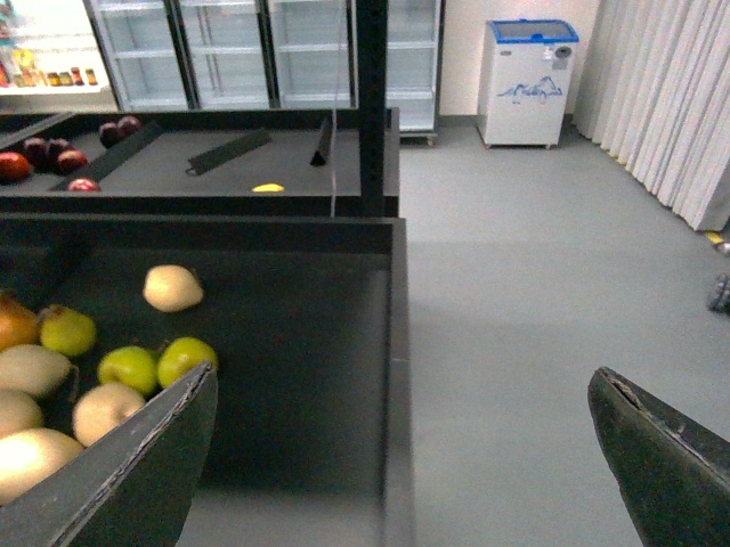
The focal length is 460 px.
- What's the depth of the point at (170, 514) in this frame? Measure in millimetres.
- 80 mm
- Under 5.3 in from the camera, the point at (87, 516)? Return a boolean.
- true
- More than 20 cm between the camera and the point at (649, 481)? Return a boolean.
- false
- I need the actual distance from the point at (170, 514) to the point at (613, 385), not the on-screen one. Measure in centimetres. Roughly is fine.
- 9 cm
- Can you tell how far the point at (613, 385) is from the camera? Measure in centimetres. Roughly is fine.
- 9 cm
